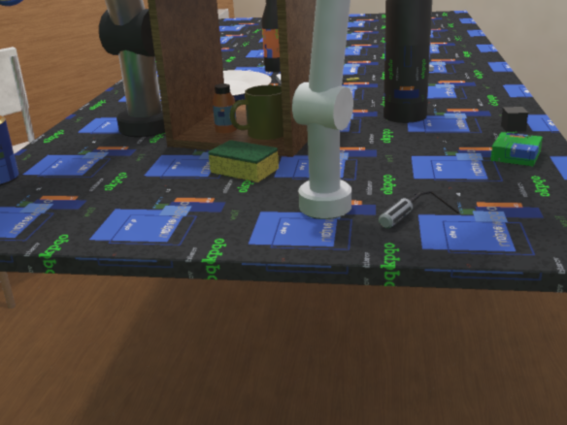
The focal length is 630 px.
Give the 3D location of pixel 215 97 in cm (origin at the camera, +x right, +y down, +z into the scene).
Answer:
(-13.1, -22.1, 119.5)

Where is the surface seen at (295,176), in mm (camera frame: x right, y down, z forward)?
(20, -61, 1047)

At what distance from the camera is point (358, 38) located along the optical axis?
205.7 centimetres

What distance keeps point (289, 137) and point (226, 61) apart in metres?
0.826

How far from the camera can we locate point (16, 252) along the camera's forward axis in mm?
855

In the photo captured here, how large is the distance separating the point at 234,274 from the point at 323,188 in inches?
7.19

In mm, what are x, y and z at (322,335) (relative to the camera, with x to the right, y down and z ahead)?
(130, 406, 2092)

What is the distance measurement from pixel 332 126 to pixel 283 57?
10.24 inches

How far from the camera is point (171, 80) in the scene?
116.4 cm

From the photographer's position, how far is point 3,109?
247.9cm

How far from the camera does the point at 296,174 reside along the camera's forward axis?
105.4 centimetres

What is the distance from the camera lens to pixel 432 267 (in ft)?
2.533

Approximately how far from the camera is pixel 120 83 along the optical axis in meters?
1.674

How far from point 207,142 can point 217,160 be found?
13.1 centimetres

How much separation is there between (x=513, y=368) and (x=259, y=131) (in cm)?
121.2

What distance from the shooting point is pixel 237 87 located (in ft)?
5.116

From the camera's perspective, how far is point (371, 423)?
173.6 cm
